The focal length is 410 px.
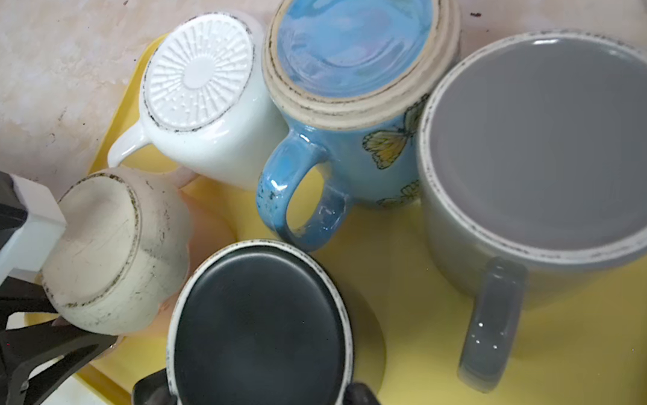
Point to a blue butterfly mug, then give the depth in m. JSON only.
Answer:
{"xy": [353, 20], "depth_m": 0.171}

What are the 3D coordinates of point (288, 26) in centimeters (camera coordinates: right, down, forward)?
(-1.7, -7.4, 17.7)

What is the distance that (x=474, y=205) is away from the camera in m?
0.14

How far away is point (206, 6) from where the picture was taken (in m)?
0.36

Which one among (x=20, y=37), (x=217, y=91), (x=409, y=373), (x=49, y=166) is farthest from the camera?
(x=20, y=37)

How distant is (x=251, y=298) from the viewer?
0.17 meters

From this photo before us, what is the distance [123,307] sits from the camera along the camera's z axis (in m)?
0.19

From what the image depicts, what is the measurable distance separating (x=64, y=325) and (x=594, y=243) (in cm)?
24.7

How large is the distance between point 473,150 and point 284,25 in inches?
3.72

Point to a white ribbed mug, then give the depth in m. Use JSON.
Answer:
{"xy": [203, 78], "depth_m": 0.219}

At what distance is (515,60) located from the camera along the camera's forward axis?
0.15m

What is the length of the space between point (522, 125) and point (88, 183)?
205 mm

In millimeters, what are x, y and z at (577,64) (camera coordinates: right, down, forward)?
(80, -42, 144)

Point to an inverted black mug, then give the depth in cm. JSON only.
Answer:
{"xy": [254, 334], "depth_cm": 16.5}

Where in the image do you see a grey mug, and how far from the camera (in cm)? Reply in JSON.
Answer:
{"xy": [559, 147], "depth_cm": 13.9}

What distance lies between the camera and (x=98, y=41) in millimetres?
385

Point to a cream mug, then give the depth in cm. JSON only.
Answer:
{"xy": [109, 258], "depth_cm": 19.3}

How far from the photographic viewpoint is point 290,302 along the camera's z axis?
0.16 meters

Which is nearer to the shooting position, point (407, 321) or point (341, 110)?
point (341, 110)

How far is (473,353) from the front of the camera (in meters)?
0.16

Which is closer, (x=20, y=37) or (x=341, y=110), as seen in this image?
(x=341, y=110)

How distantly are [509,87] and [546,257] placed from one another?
2.12 inches
